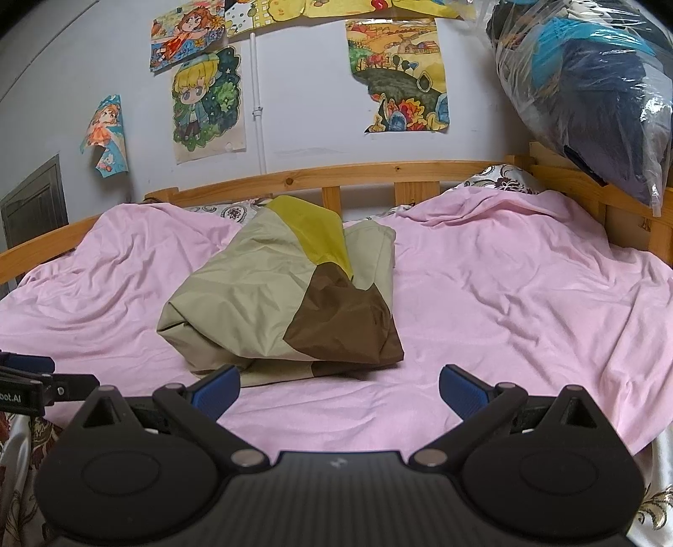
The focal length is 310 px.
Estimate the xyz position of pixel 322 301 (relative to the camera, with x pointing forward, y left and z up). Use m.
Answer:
(0.332, 0.019, -0.011)

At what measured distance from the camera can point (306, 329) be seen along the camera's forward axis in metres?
0.286

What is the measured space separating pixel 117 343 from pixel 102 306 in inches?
3.44

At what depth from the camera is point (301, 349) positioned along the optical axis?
10.76 inches

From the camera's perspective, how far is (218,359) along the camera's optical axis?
316mm

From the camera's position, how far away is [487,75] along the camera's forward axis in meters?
0.659

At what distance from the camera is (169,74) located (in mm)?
739

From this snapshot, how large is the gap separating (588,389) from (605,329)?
70 mm

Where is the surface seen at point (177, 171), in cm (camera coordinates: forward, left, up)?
(87.5, 53.8, 40.0)

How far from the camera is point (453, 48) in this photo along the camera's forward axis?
2.105 feet

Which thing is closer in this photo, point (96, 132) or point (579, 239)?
point (579, 239)

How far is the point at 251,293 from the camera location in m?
0.336

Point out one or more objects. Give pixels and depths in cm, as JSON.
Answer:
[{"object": "bed", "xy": [505, 295], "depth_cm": 37.6}, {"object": "jacket", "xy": [278, 295], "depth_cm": 34.9}]

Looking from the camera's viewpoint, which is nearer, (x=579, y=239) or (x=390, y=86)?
(x=579, y=239)

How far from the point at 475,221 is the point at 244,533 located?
599 millimetres

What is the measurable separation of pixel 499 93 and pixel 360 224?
25.99 inches

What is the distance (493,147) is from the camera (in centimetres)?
74.8

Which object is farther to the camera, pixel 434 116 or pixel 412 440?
pixel 434 116
